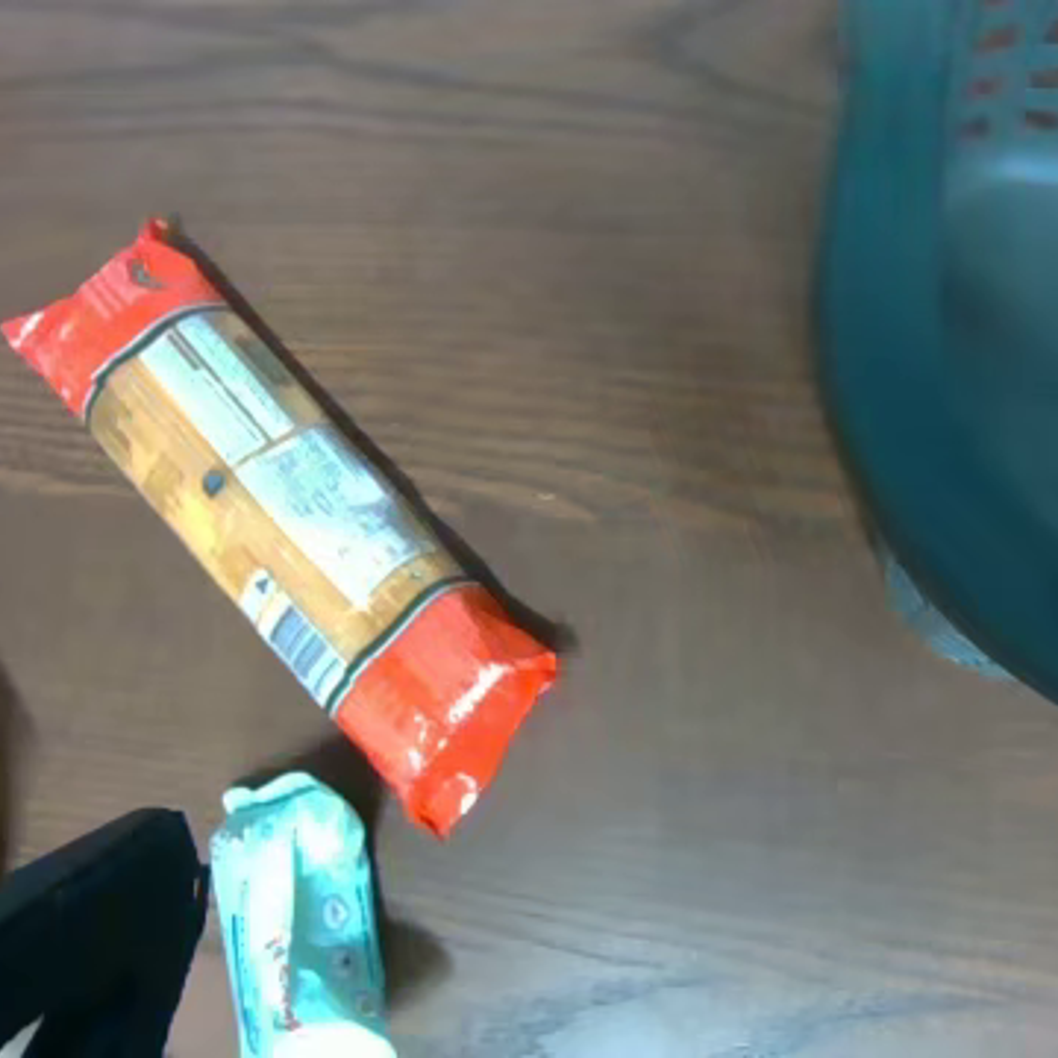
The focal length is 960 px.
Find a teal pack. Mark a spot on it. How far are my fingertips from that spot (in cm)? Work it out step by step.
Where the fingertips would meet: at (644, 867), depth ≈ 9.5 cm
Teal pack: at (292, 891), depth ≈ 35.1 cm
Ahead = object depth − fingertip depth = 35.1 − 9.5 = 25.6 cm
Right of the fingertips ≈ -13.3 cm
Down from the fingertips ≈ 10.0 cm
Straight-line distance = √(ahead² + right² + down²) = √(25.6² + (-13.3)² + 10.0²) = 30.5 cm
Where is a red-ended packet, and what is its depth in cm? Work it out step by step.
Position in the image: (398, 642)
Edges: (218, 584), (366, 458)
Size in the image = √((366 − 218)² + (584 − 458)²) = 194 px
Real size ≈ 8.1 cm
Depth = focal length × real size / size in the image = 960 × 8.1 / 194 = 40.1 cm
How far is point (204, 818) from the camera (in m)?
0.403
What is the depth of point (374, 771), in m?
0.402
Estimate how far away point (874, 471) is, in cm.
13.4
